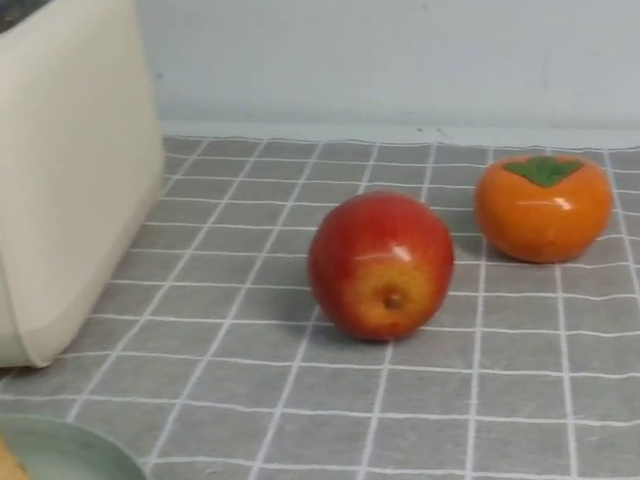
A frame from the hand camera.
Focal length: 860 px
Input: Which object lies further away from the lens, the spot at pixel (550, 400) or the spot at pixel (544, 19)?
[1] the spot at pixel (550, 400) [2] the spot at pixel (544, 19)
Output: 2
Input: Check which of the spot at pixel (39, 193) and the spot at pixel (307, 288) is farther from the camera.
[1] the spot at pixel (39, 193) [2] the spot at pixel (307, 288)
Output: 2
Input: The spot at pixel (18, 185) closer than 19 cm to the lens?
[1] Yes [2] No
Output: 2
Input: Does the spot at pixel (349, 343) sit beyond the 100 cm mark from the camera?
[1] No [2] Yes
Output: 1
